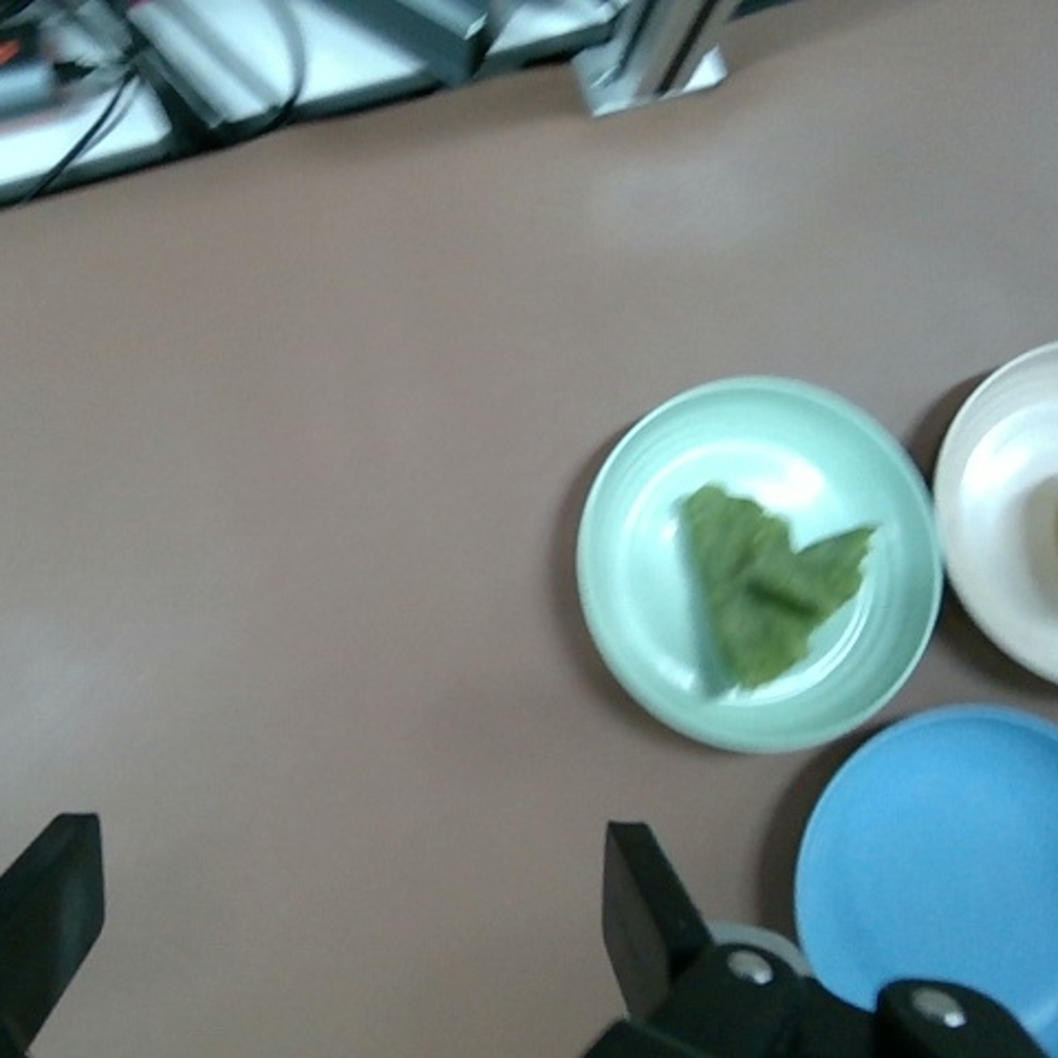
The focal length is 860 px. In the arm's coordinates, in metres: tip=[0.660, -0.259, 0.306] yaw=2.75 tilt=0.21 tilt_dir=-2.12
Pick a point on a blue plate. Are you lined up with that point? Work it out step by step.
Blue plate: at (953, 860)
Going straight down, the gripper lands at: (373, 717)
Offset right in the picture ≈ 0.316 m
Offset up in the picture ≈ -0.083 m
Picture right, in the arm's axes = (cos(yaw), sin(yaw)) = (cos(2.75), sin(2.75)) = (-0.924, 0.382)
Picture up, in the arm's axes = (-sin(yaw), cos(yaw)) = (-0.382, -0.924)
Move = offset right · picture right + offset up · picture up = 0.316 · (-0.924, 0.382) + (-0.083) · (-0.382, -0.924) = (-0.260, 0.197) m
New position = tip + move = (0.660, -0.259) + (-0.260, 0.197) = (0.400, -0.062) m
Length of the move = √((-0.260)² + 0.197²) = 0.326 m
Lined up (within 0.02 m)? 0.326 ≥ 0.02, so no
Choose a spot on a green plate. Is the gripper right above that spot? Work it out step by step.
Green plate: at (781, 441)
Going straight down, the gripper lands at: (373, 717)
Offset right in the picture ≈ 0.234 m
Offset up in the picture ≈ 0.151 m
Picture right, in the arm's axes = (cos(yaw), sin(yaw)) = (cos(2.75), sin(2.75)) = (-0.924, 0.382)
Picture up, in the arm's axes = (-sin(yaw), cos(yaw)) = (-0.382, -0.924)
Move = offset right · picture right + offset up · picture up = 0.234 · (-0.924, 0.382) + 0.151 · (-0.382, -0.924) = (-0.274, -0.050) m
New position = tip + move = (0.660, -0.259) + (-0.274, -0.050) = (0.386, -0.309) m
Length of the move = √((-0.274)² + (-0.050)²) = 0.279 m
Lined up (within 0.02 m)? 0.279 ≥ 0.02, so no
